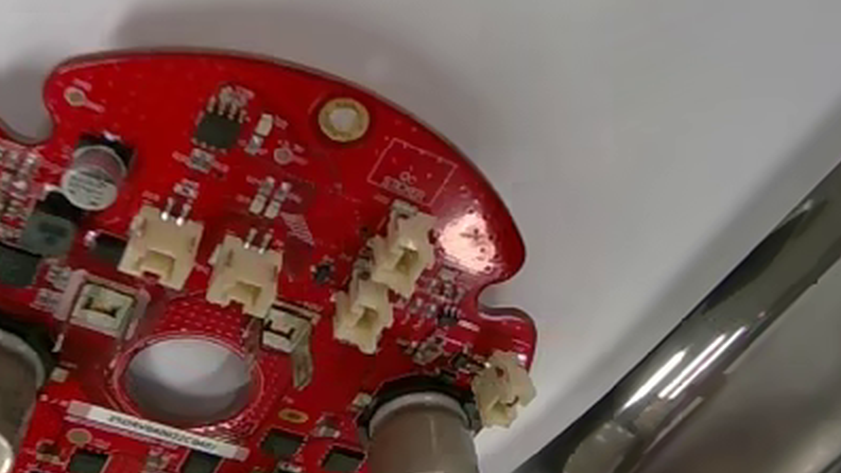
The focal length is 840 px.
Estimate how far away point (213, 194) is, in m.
0.104
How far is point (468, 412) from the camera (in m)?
0.125
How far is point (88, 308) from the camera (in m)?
0.111
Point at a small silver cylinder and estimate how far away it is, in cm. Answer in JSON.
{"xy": [423, 467], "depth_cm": 11.2}
